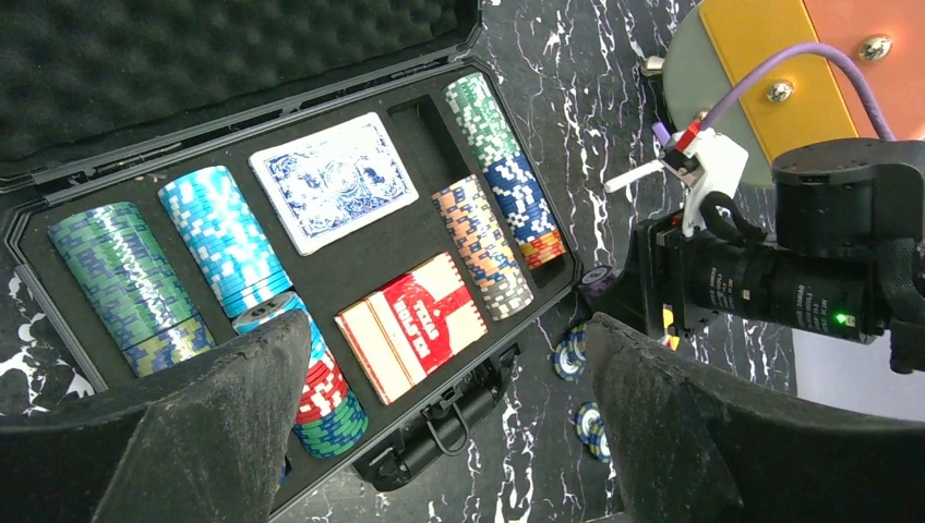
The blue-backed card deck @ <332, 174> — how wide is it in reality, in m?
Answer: 0.089 metres.
